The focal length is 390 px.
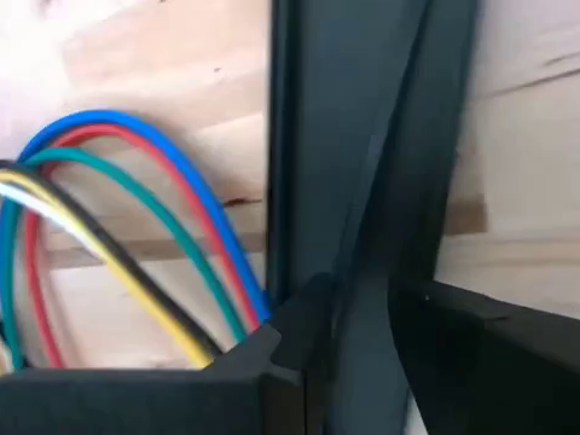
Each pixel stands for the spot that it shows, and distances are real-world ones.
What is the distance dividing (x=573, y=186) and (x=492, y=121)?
2.4cm

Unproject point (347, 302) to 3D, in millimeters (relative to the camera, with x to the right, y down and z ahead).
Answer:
(18, 26, 120)

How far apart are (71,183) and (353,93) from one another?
5.07 inches

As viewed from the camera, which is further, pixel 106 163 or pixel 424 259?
pixel 106 163

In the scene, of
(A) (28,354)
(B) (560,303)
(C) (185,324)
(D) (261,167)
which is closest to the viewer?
(B) (560,303)

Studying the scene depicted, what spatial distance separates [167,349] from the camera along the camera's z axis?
0.174 metres

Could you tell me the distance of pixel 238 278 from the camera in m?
0.130

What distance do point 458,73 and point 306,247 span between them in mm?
65

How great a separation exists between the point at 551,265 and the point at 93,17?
16.4cm

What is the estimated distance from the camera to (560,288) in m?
0.093

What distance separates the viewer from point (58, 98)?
0.161 meters

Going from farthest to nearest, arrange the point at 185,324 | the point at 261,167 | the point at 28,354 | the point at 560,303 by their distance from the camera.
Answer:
the point at 28,354
the point at 185,324
the point at 261,167
the point at 560,303

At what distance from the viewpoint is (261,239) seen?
0.436ft

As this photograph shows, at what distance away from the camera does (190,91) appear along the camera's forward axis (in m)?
0.130

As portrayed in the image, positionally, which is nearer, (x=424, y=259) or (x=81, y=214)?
(x=424, y=259)

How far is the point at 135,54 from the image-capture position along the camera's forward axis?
0.449ft

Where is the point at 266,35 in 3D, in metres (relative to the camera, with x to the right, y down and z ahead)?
(-0.006, -0.052, 0.112)

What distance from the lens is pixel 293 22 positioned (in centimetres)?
10.6

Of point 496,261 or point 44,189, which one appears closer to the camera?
point 496,261

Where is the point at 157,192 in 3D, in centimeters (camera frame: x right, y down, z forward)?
(-4.9, -0.9, 15.0)

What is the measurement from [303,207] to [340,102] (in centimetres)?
3.3

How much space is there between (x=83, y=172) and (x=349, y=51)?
4.76 inches

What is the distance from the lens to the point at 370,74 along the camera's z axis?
0.100 m
